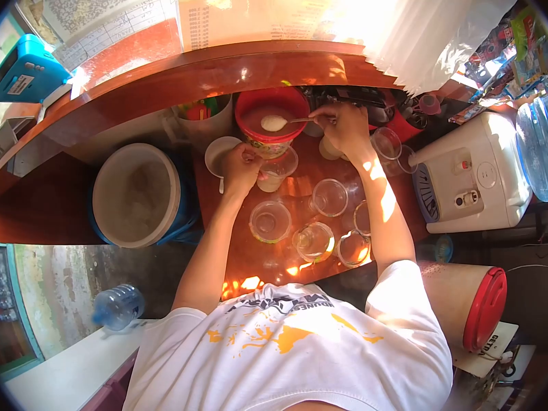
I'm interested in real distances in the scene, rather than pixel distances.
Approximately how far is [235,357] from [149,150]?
0.585 metres

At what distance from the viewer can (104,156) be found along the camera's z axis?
492 millimetres

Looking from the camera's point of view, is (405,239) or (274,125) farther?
(274,125)

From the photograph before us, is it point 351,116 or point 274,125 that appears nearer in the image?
point 351,116

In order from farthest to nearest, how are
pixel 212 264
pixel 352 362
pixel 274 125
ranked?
pixel 274 125, pixel 212 264, pixel 352 362

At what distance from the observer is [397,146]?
0.495m

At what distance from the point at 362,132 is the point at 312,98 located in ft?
0.630

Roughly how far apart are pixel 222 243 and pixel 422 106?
695 millimetres

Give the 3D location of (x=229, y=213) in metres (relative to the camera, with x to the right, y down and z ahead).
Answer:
(-0.073, 0.013, 0.343)

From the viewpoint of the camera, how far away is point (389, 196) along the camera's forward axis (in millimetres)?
305

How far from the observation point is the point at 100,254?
1.205 m

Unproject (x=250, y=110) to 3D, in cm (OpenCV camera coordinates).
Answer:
(-5.6, -22.7, 46.5)

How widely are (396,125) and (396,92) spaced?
4.72 inches

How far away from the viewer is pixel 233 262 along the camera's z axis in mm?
532

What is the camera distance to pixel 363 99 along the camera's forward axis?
396 millimetres

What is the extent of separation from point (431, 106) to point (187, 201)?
0.854 metres

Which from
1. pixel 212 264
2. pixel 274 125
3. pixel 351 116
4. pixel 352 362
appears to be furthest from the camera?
pixel 274 125

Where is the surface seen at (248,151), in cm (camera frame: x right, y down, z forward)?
(-5.2, -10.9, 41.2)

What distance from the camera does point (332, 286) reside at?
3.597ft

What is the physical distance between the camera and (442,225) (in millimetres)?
553

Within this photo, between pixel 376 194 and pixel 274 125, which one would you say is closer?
pixel 376 194

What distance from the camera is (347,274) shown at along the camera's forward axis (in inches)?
43.74

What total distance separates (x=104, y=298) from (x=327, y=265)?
1312 millimetres
